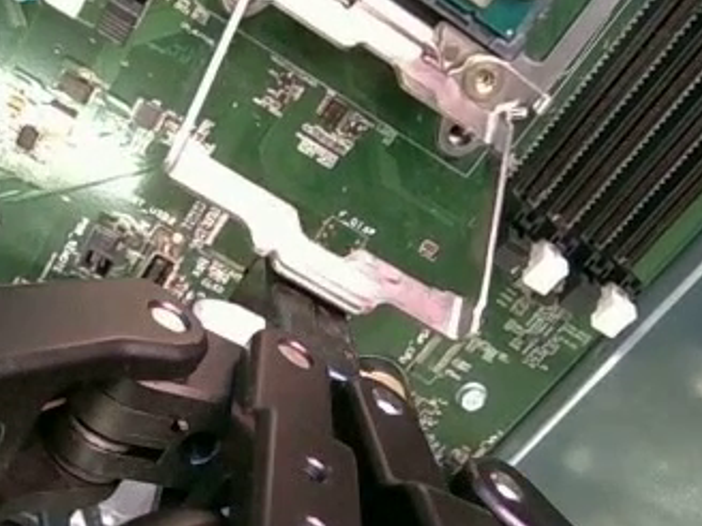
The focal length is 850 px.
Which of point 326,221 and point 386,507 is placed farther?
point 326,221

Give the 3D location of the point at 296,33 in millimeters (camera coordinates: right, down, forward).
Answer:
(-12, -47, 183)

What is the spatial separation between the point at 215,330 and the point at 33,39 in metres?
0.08

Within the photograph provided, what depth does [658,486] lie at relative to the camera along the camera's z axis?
7.30 inches

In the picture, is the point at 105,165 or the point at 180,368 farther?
the point at 105,165

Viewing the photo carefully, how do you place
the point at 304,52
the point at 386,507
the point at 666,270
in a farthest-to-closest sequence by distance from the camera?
1. the point at 666,270
2. the point at 304,52
3. the point at 386,507

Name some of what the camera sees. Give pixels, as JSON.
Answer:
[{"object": "cpu cover", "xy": [334, 268]}]

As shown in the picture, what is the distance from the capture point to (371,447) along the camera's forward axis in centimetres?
11.5

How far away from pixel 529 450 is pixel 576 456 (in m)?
0.02

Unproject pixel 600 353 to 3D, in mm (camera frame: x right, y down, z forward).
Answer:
(61, 23, 221)

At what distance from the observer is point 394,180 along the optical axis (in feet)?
0.65

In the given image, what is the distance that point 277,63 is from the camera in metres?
0.18

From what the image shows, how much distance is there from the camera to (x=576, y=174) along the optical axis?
0.656 feet

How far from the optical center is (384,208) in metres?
0.20

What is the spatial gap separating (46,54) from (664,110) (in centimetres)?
13.2

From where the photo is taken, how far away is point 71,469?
4.22 inches

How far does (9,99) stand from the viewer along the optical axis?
17.9 centimetres

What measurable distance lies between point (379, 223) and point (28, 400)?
0.398 ft
